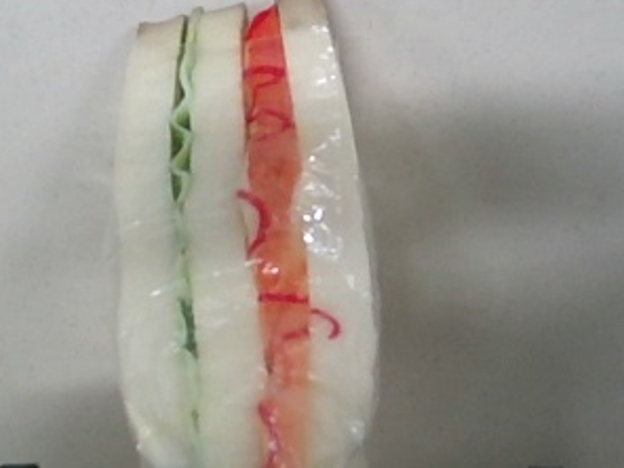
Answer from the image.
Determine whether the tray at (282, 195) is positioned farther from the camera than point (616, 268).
I can't see the tray here.
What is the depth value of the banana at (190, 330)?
I can't spot any banana.
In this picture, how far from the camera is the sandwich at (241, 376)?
roughly 142 millimetres
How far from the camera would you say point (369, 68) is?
roughly 201 millimetres
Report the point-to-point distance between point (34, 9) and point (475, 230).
roughly 122 millimetres
